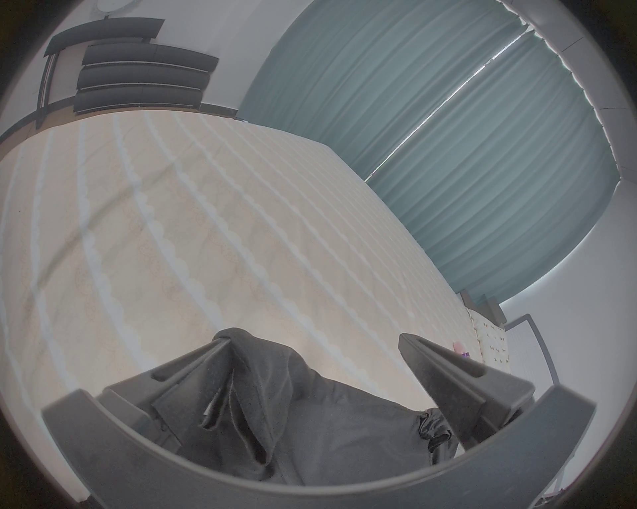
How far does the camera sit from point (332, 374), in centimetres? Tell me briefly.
18.7 cm.

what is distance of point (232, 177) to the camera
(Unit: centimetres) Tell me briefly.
Maybe 27.8 cm.

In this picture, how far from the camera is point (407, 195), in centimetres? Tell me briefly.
About 123.0 cm.

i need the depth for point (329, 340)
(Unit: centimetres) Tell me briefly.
Approximately 21.5 cm.

